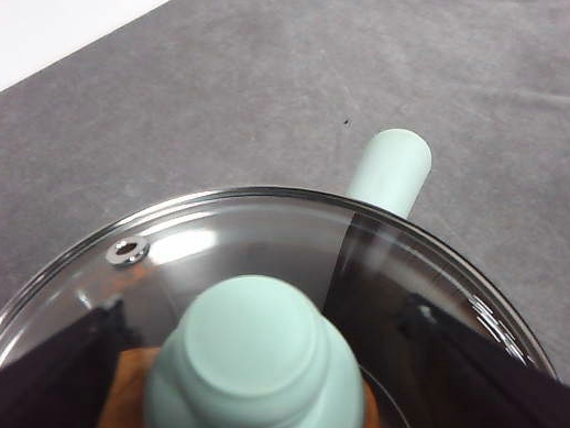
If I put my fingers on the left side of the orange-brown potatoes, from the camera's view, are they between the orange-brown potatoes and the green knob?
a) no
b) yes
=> a
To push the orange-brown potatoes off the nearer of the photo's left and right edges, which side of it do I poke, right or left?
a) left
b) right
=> b
